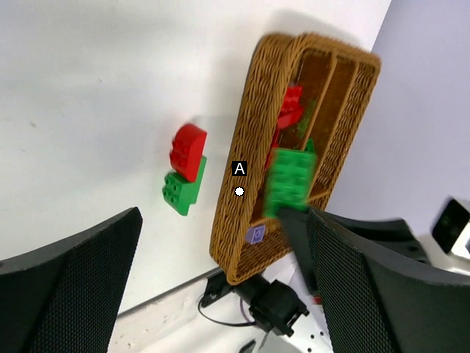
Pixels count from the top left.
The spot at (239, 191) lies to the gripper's right.
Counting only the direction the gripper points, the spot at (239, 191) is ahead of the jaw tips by 0.169 m.
